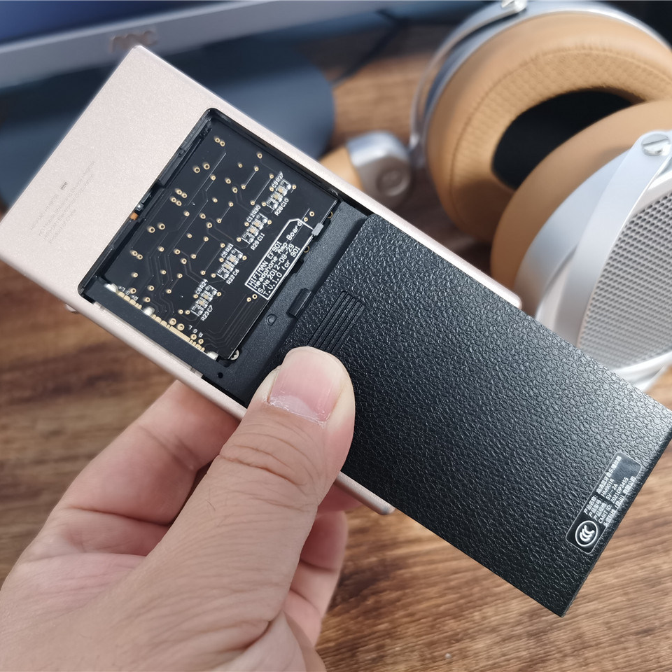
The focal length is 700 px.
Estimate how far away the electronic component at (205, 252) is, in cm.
18.2
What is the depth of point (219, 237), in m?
0.180
